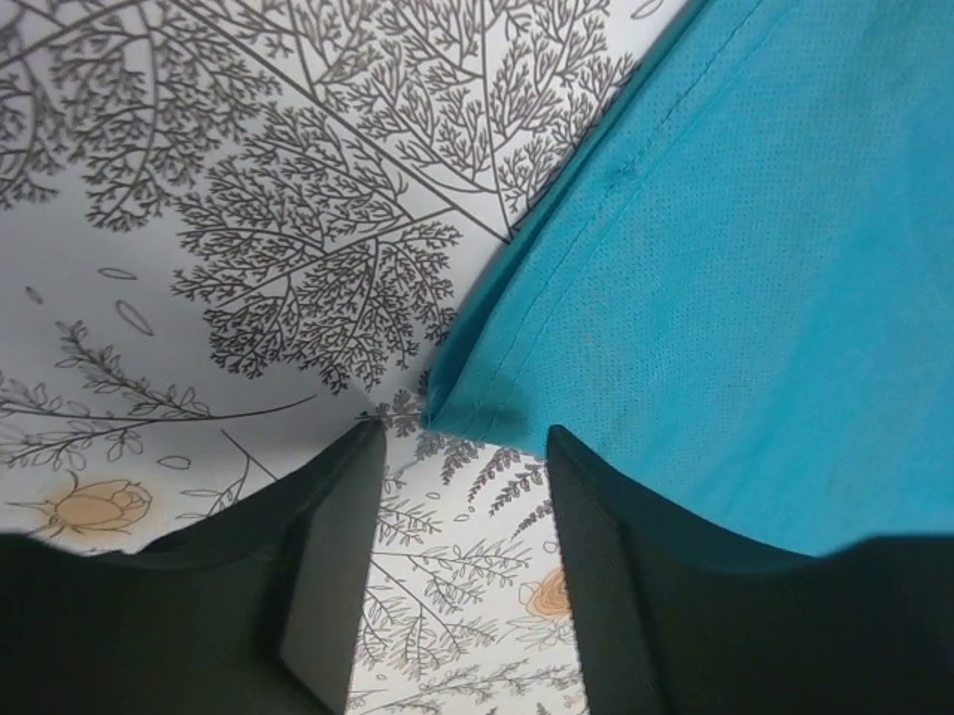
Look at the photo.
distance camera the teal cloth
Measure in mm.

161 millimetres

